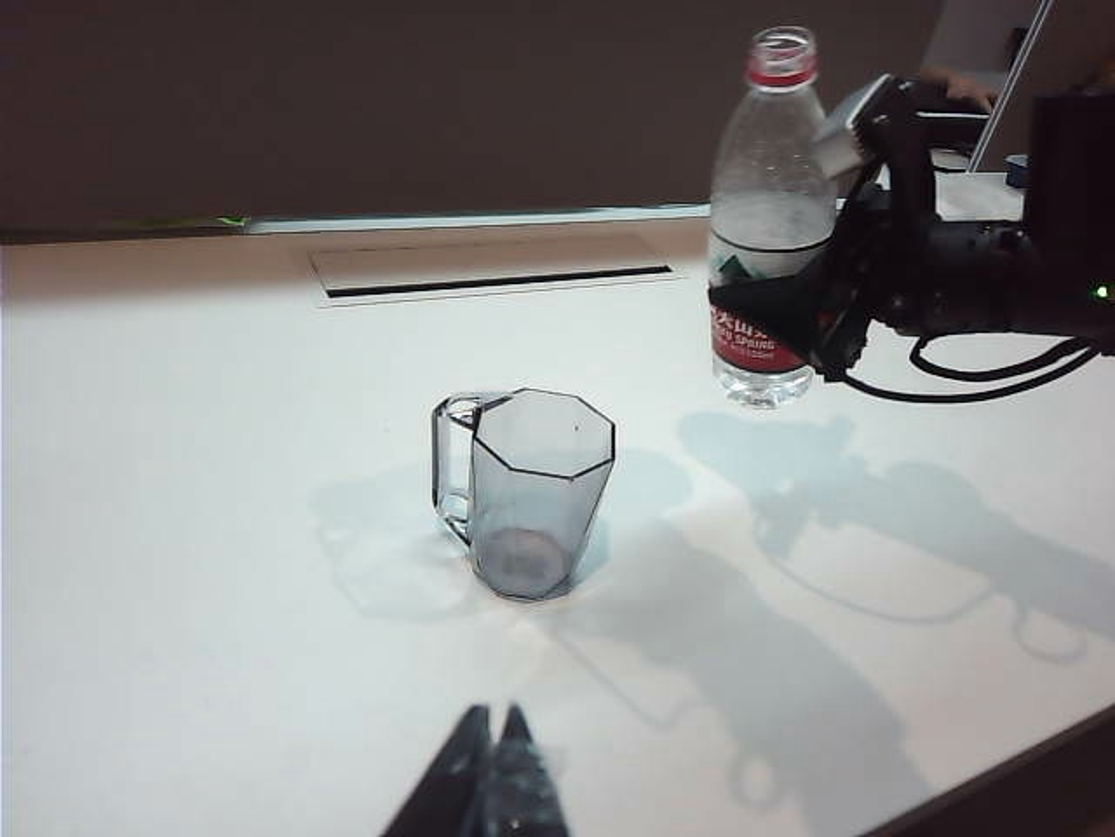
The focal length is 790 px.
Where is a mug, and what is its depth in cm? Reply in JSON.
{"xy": [525, 504], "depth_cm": 42.2}
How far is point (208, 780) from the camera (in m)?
0.36
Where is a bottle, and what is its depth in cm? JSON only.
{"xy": [772, 196], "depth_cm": 40.8}
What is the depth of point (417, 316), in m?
0.72
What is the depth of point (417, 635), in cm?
43.6
